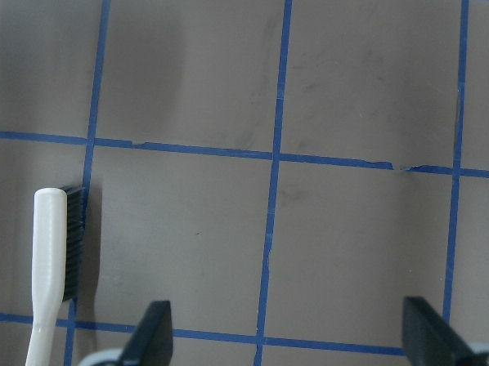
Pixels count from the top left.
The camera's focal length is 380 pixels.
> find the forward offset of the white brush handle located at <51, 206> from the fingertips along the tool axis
~11.1 inches
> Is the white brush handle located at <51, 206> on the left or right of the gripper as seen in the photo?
left
